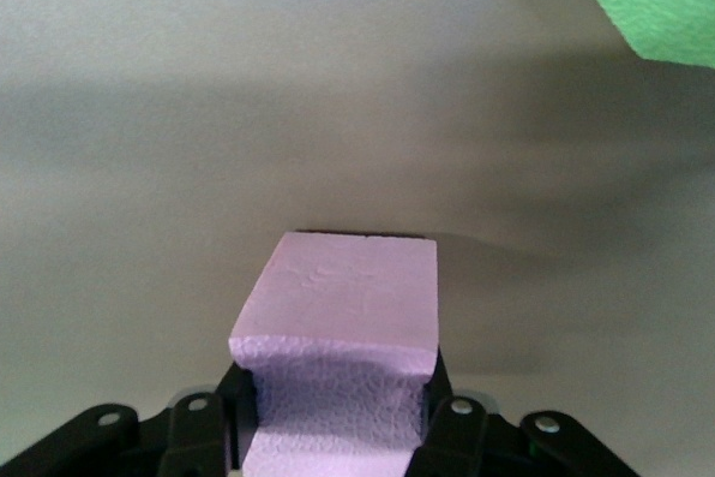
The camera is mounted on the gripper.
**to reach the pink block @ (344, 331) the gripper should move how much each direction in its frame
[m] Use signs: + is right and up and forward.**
(+0.003, +0.030, -0.034)

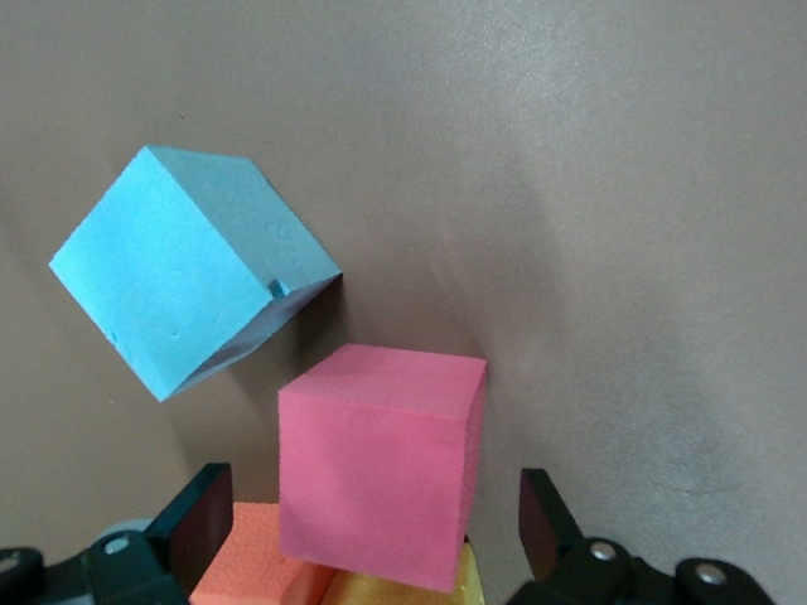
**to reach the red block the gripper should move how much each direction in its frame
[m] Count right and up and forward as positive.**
(+0.002, +0.016, -0.014)

